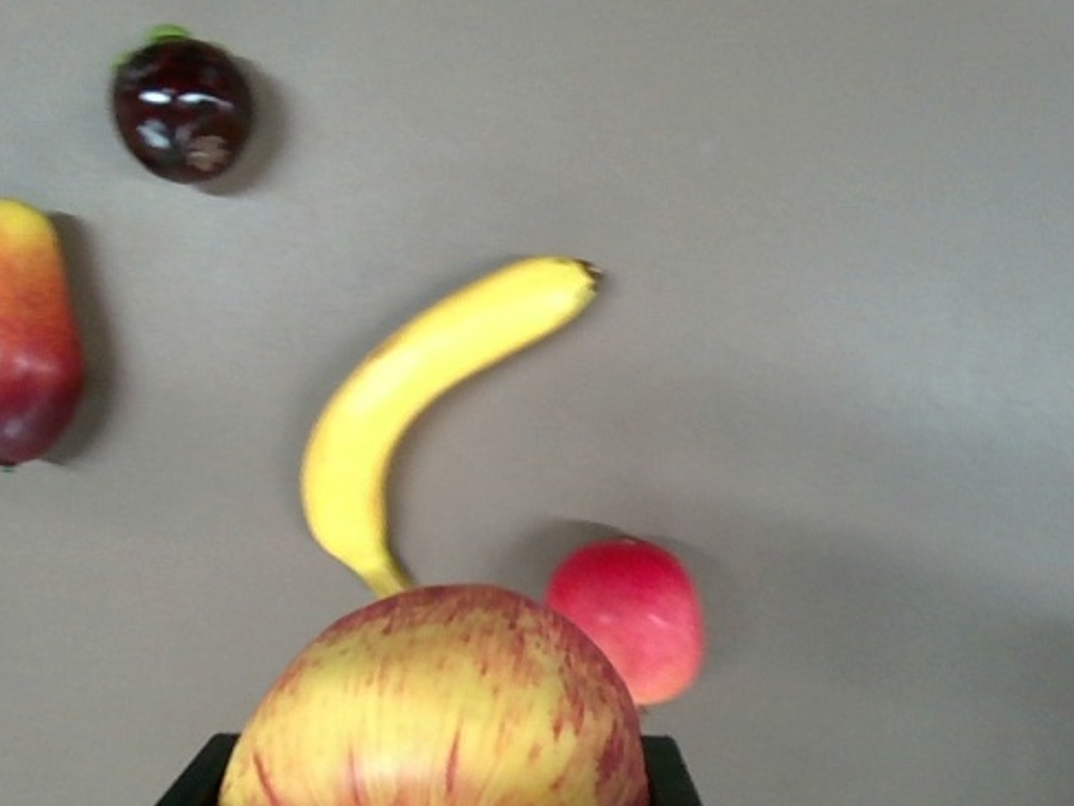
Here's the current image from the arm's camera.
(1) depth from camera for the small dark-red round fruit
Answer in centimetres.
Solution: Approx. 35.8 cm.
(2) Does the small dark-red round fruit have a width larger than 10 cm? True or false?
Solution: False.
